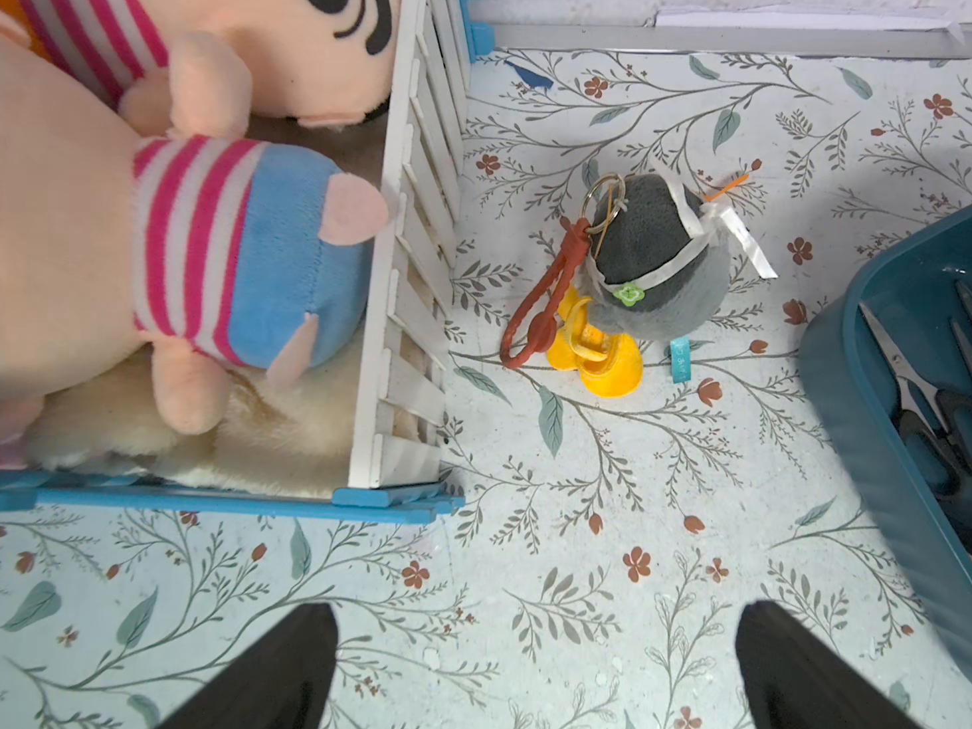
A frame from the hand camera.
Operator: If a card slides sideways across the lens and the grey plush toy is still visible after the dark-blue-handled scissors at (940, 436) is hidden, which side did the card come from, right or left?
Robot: right
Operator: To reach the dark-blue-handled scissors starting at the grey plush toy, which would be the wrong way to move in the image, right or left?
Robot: left
